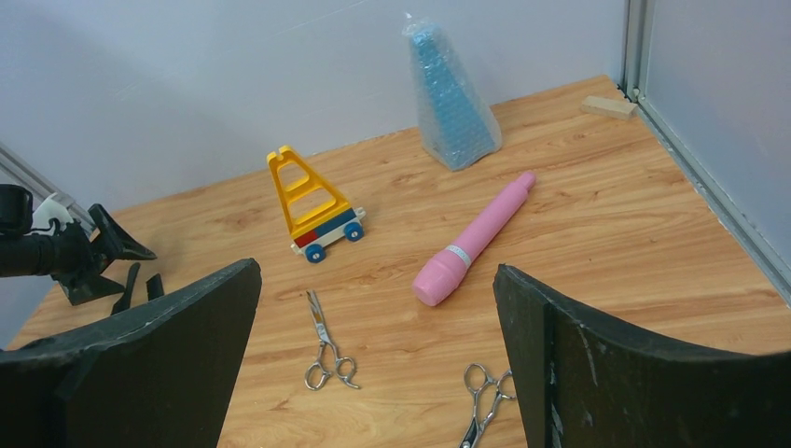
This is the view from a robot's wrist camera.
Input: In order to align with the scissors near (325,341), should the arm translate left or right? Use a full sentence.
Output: From the hand's current position, the scissors near (325,341) is to the left.
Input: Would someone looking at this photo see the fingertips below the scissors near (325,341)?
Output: No.
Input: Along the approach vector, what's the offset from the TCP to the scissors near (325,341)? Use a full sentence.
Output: Along the gripper's pointing direction, the scissors near (325,341) lies ahead of the fingertips by 118 mm.
